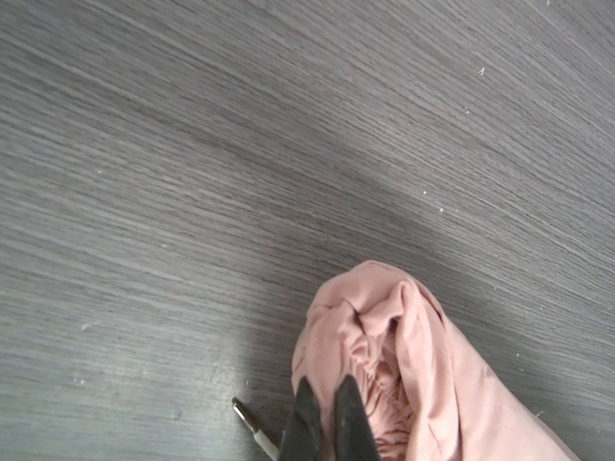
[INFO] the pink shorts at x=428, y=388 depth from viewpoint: 130 millimeters
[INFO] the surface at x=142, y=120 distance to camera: 133 millimeters
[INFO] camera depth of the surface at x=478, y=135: 176 millimeters
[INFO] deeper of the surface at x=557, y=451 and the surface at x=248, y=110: The surface at x=557, y=451
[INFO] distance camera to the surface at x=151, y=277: 148 millimeters
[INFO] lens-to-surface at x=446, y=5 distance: 155 millimeters
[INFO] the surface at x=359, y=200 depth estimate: 166 millimeters
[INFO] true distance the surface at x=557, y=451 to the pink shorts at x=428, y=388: 96 millimeters
